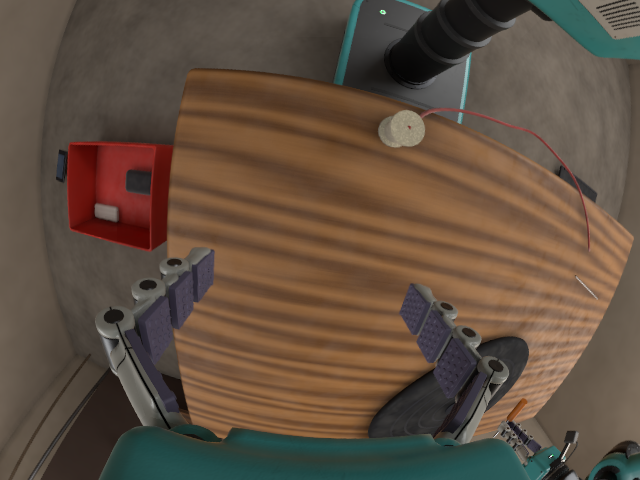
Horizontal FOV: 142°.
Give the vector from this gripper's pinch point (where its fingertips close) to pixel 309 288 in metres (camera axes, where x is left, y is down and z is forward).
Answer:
(0.012, 0.049, 0.246)

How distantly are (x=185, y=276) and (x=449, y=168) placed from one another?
0.368 meters

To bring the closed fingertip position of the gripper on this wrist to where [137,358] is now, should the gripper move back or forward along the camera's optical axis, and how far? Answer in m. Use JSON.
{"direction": "back", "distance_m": 0.092}

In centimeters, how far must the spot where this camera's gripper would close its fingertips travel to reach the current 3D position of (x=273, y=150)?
23.9

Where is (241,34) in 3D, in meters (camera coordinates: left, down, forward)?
(0.335, -0.877, 0.825)

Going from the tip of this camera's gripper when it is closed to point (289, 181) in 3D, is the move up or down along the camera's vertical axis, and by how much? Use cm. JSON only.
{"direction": "up", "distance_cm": 10.5}

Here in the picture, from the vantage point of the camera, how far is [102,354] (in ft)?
4.425

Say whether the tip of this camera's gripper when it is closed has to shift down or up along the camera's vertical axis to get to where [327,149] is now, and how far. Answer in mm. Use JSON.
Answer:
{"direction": "up", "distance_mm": 146}

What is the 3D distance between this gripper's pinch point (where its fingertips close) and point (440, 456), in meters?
0.118

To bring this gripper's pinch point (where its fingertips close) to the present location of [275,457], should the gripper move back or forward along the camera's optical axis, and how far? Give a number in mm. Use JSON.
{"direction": "back", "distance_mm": 115}

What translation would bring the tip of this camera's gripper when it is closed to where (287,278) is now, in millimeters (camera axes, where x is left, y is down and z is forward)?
(45, 32, 239)

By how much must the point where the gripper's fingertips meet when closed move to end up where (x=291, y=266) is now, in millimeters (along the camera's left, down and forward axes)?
(38, 13, 233)

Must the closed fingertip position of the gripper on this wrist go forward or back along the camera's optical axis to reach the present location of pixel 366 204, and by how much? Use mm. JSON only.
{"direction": "forward", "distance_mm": 208}

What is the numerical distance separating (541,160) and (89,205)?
8.040 ft

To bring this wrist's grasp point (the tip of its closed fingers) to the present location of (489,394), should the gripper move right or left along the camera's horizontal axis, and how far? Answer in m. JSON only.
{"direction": "right", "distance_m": 0.070}

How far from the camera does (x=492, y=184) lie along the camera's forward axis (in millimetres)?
351

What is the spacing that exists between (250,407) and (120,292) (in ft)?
4.029

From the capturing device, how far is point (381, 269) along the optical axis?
0.388m

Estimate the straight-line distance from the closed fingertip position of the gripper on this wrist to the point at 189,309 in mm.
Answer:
69

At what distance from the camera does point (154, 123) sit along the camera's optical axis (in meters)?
0.923
